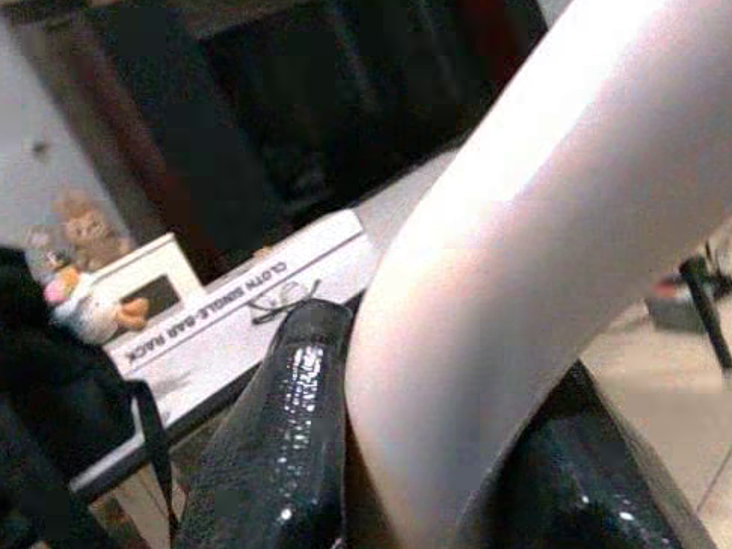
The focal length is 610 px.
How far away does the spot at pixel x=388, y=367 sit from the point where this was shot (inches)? 2.5 in, roughly.
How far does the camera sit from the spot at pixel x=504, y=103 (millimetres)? It's roughly 63 mm from the lens.
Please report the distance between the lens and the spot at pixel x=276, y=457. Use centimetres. It's roughly 5.7 cm from the lens.
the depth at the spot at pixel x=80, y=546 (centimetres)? The depth is 55.8 cm.
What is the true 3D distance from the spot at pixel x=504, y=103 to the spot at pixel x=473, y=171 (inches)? Estimated: 0.3 in.
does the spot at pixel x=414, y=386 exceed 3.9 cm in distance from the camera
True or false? true
